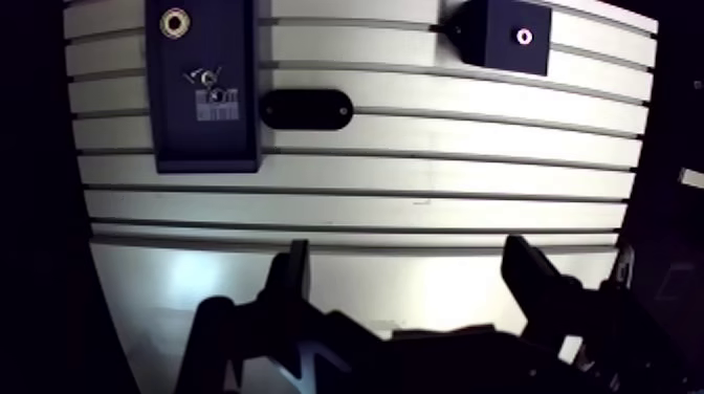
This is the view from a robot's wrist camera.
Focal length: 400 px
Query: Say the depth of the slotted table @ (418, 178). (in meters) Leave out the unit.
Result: 0.482
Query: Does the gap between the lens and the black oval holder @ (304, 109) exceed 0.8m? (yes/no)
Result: no
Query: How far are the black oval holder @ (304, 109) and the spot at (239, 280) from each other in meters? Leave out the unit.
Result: 0.244
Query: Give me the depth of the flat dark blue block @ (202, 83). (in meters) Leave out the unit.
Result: 0.426
